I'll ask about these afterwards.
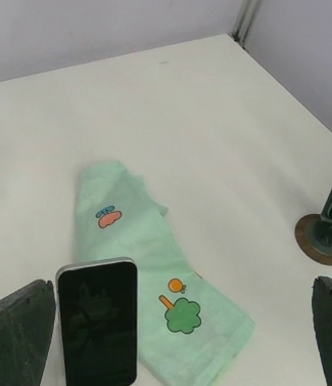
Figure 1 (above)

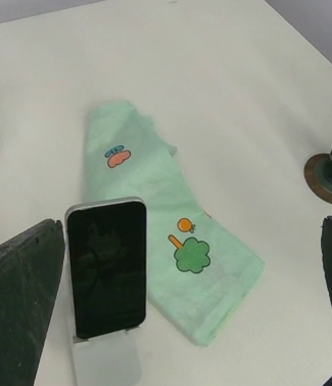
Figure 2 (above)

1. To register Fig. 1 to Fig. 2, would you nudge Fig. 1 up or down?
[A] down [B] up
B
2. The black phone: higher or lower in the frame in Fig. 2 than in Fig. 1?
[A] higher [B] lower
A
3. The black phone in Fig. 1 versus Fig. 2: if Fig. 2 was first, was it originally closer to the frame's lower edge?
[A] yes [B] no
B
